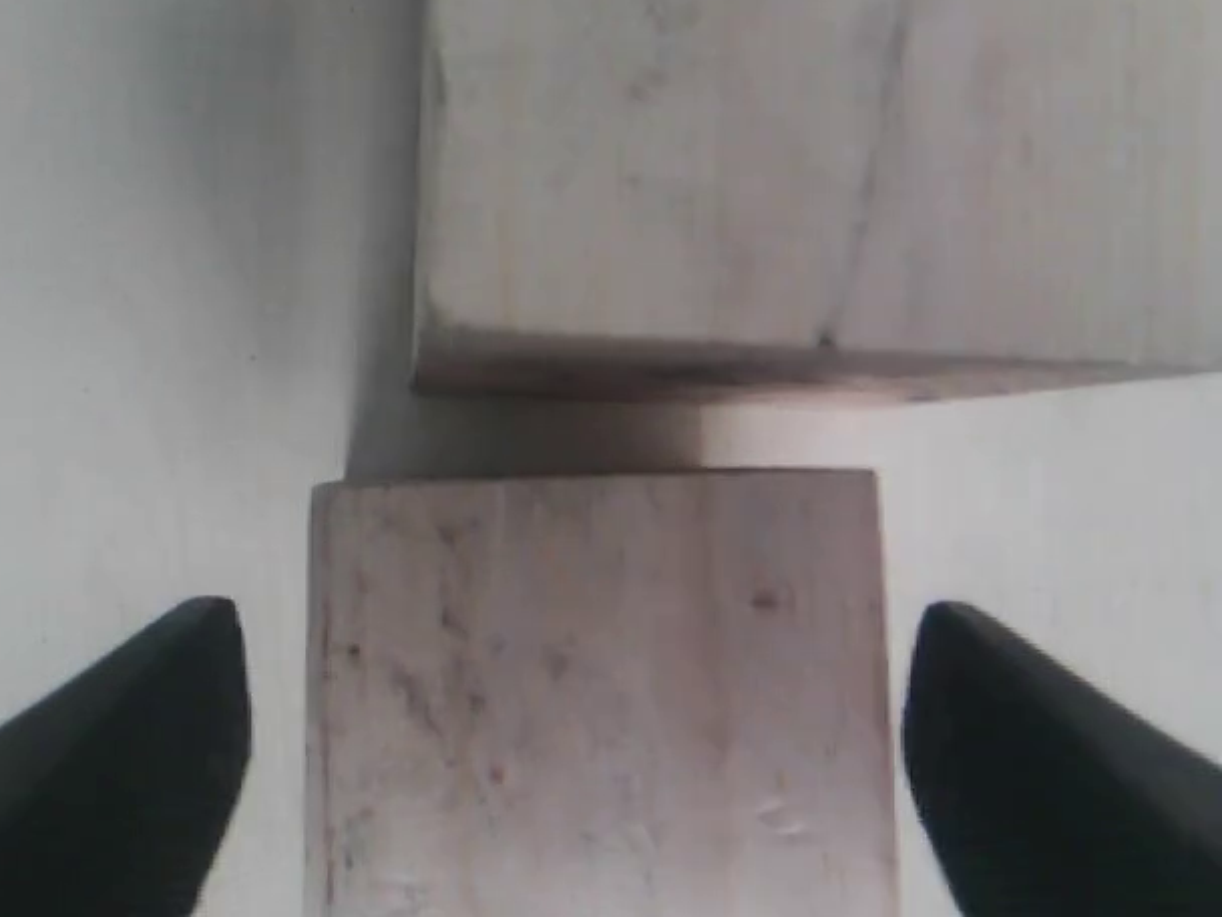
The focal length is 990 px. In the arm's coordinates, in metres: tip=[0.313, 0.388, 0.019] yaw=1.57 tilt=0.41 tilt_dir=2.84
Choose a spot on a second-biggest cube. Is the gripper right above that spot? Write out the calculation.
Second-biggest cube: pixel (591, 696)
Where the gripper would land: (571, 659)
Error right in the image ≈ -0.002 m
Error up in the image ≈ 0.002 m
Image right, in the arm's axes = (cos(yaw), sin(yaw)) = (cos(1.57), sin(1.57)) = (0.001, 1.000)
Image up, in the arm's axes = (-sin(yaw), cos(yaw)) = (-1.000, 0.001)
Move = error right * image right + error up * image up = -0.002 * (0.001, 1.000) + 0.002 * (-1.000, 0.001) = (-0.002, -0.002) m
New position = tip + move = (0.313, 0.388) + (-0.002, -0.002) = (0.311, 0.386) m
Distance to move = sqrt((-0.002)^2 + (-0.002)^2) = 0.003 m
Lined up (within 0.02 m)? 0.003 < 0.02, so yes
